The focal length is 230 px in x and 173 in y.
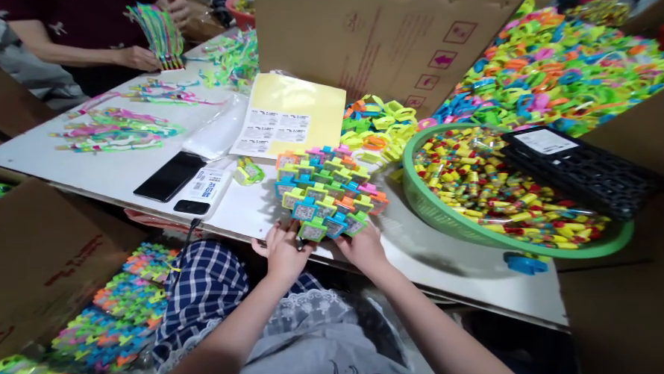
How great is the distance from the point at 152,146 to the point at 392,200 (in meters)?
0.575

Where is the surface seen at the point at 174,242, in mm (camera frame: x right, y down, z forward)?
(-651, 305, 856)

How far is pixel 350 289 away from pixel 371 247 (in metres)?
0.241

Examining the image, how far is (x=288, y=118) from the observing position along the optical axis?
59.2 centimetres

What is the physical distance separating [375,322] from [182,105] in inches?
33.12

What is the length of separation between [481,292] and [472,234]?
0.171m

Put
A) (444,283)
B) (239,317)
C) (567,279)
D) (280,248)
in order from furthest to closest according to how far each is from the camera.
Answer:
1. (567,279)
2. (444,283)
3. (280,248)
4. (239,317)

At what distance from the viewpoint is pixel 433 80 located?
2.140ft

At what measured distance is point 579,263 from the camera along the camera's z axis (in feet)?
1.597

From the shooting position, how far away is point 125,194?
41.2 cm

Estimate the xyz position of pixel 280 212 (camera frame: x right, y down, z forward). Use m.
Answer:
(-0.105, 0.068, 0.450)

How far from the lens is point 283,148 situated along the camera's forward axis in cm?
53.5

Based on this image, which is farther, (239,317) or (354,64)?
(354,64)

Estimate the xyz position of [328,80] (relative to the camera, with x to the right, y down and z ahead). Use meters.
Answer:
(-0.016, -0.379, 0.663)

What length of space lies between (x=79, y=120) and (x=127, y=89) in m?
0.196

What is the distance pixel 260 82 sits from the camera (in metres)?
0.586

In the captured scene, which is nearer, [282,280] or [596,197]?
[282,280]

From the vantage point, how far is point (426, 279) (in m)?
0.428

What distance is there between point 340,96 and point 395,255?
1.718 feet

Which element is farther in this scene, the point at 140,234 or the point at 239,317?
the point at 140,234

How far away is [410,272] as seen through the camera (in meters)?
0.430

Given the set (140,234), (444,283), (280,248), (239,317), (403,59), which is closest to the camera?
(239,317)

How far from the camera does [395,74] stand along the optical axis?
0.642 metres
